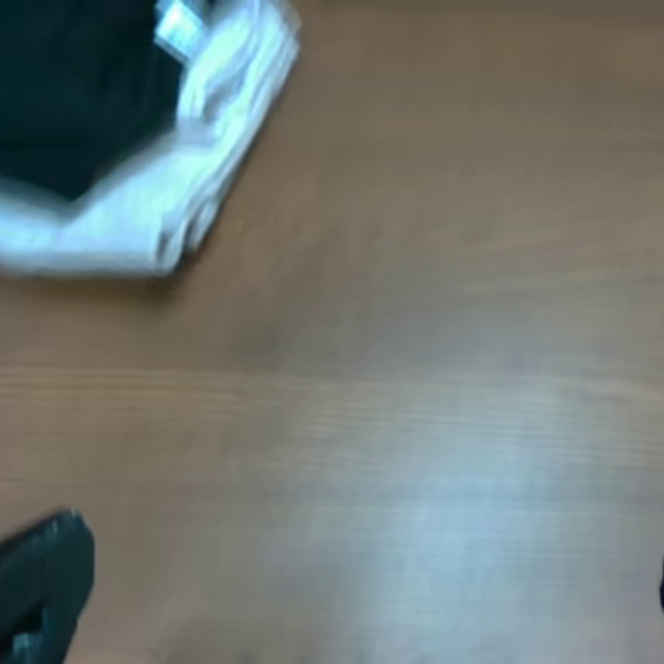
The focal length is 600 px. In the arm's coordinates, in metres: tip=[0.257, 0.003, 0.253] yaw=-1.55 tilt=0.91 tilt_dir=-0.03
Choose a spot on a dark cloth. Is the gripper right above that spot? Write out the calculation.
Dark cloth: at (37, 80)
Where the gripper would land: (351, 601)
Gap right in the image ≈ -0.192 m
Gap up in the image ≈ 0.272 m
Image right, in the arm's axes = (cos(yaw), sin(yaw)) = (cos(-1.55), sin(-1.55)) = (0.021, -1.000)
Image up, in the arm's axes = (-sin(yaw), cos(yaw)) = (1.000, 0.021)
Move = gap right * image right + gap up * image up = -0.192 * (0.021, -1.000) + 0.272 * (1.000, 0.021) = (0.268, 0.198) m
New position = tip + move = (0.257, 0.003) + (0.268, 0.198) = (0.525, 0.201) m
Length of the move = sqrt(0.268^2 + 0.198^2) = 0.333 m
Lined up (within 0.02 m)? 0.333 >= 0.02, so no
